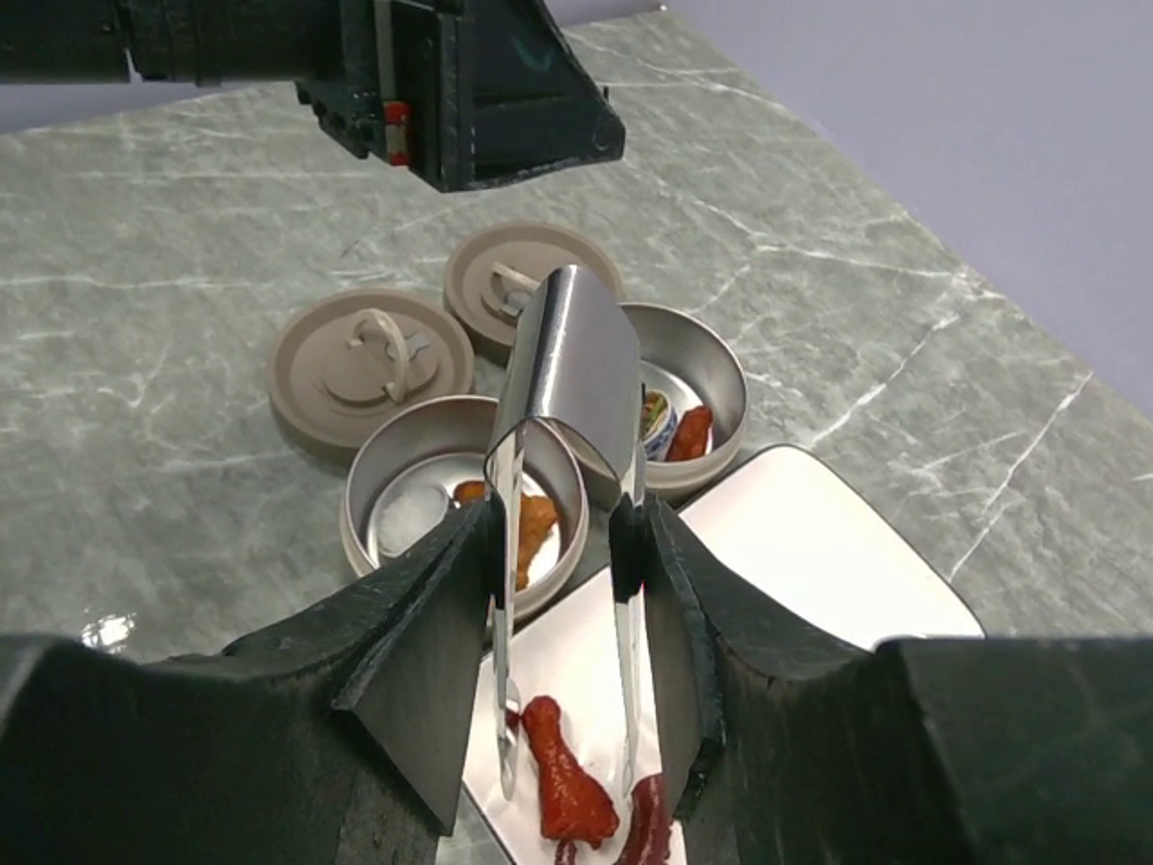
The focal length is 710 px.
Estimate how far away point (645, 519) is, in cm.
13.3
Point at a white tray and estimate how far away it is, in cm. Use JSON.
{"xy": [782, 521], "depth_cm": 37.9}
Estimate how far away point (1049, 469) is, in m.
0.465
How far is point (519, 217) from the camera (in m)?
0.517
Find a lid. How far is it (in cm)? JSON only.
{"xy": [373, 352], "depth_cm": 40.5}
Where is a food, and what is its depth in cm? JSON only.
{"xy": [537, 512], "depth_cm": 36.2}
